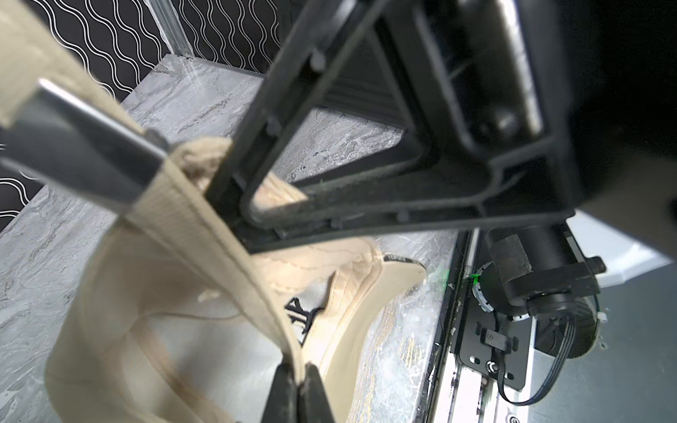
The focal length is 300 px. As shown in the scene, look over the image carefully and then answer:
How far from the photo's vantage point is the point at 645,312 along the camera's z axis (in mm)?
397

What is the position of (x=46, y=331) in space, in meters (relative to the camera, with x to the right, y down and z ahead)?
(-0.413, 0.160, 0.367)

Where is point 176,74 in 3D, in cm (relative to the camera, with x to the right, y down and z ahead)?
(-36.7, -28.9, 62.6)

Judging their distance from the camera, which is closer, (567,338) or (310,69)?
(310,69)

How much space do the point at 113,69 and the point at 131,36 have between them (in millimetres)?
81

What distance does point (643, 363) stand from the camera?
1.219ft

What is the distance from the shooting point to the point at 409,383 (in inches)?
14.10

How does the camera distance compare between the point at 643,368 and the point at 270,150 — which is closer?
the point at 270,150

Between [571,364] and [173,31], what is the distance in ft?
3.03

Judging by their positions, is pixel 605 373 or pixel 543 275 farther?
pixel 605 373

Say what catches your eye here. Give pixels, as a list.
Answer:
- metal buckle [80,157]

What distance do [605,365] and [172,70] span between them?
2.813 feet

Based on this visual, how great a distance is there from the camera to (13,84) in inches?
1.74

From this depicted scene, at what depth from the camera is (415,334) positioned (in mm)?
384

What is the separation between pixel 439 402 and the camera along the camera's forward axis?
0.35 metres

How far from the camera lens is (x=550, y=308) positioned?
28.0cm

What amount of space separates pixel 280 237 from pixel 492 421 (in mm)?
378

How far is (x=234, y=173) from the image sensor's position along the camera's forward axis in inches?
2.78
